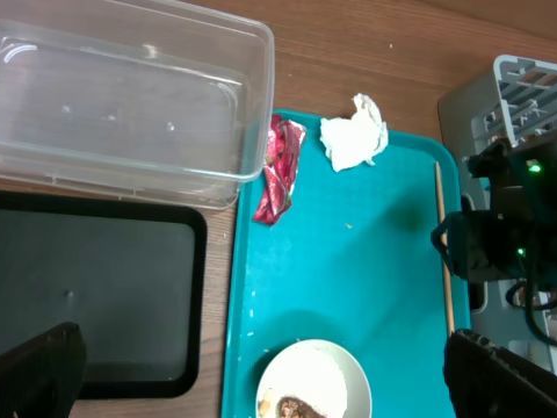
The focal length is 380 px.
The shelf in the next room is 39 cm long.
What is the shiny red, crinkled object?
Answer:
It is a crumpled foil wrapper or packet.
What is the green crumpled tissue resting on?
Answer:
The tissue is white, and it's on the blue tray.
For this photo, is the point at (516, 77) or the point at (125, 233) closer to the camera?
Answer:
The point at (125, 233).
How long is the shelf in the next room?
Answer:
The shelf in the next room is 39 cm long.
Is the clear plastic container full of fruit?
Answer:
No, it looks empty.
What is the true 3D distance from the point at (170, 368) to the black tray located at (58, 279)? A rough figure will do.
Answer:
15 centimetres.
